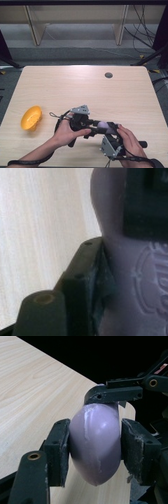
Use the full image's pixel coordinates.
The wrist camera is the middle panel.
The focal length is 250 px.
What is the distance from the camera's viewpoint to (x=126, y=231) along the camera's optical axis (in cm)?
7.5

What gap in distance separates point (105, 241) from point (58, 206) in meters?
0.140

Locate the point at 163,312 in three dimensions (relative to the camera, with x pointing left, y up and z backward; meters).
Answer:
(-0.027, -0.020, -0.080)

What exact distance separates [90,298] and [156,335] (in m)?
0.027

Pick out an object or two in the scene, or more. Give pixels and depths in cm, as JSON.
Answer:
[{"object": "soap", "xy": [160, 279], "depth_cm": 7.8}]

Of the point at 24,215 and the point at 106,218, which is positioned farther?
the point at 24,215

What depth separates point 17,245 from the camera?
19.2cm

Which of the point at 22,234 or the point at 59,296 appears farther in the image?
the point at 22,234

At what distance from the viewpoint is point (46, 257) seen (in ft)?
0.678

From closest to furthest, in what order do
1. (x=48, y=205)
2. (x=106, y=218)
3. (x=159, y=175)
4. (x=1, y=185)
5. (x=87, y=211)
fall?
(x=159, y=175) → (x=106, y=218) → (x=1, y=185) → (x=48, y=205) → (x=87, y=211)

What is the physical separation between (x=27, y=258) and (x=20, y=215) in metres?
0.033

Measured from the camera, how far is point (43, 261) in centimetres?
20.6

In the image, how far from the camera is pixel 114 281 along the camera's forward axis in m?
0.085

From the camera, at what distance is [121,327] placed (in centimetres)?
8.5

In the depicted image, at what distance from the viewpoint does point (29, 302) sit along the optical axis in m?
0.071

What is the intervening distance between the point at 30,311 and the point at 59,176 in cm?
17.5

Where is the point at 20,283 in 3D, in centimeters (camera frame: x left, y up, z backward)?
(4.4, -2.3, -19.1)

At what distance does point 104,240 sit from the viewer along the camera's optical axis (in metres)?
0.087
